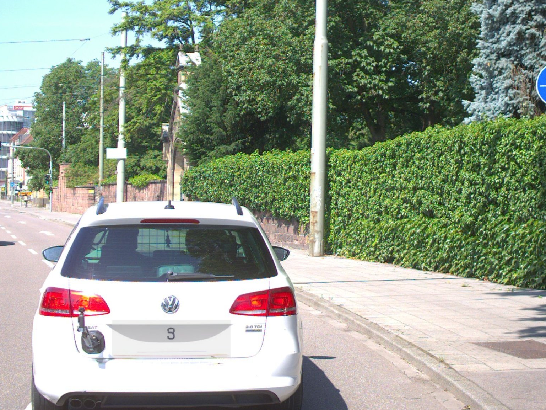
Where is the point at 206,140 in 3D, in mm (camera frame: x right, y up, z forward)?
(-2338, 2260, 43085)

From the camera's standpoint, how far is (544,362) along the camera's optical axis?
32.2ft

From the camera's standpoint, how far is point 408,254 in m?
22.6

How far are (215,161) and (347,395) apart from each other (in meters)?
31.9

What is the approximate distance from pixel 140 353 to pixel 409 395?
108 inches

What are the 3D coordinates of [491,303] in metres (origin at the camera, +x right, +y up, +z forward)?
(2.68, -1.20, 14.95)

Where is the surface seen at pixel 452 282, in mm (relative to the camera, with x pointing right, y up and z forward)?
(2681, -1147, 18172)

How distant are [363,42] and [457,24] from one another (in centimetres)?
486

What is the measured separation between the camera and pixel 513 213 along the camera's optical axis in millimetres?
18653

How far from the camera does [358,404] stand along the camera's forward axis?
8550 mm

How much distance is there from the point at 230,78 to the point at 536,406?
34207 millimetres

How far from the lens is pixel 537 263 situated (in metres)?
17.3

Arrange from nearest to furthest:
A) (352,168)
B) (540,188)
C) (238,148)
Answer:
1. (540,188)
2. (352,168)
3. (238,148)

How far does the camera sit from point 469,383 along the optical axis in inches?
354

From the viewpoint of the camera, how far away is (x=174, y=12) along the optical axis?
155ft

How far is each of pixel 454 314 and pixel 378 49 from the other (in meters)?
26.1

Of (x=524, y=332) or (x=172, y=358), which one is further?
(x=524, y=332)

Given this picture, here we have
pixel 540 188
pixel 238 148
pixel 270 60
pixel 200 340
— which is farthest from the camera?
pixel 238 148

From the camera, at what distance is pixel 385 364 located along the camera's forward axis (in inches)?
406

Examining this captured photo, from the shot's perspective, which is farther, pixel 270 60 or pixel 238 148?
pixel 238 148

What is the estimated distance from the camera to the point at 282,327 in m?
6.98

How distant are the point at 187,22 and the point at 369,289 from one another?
103 ft
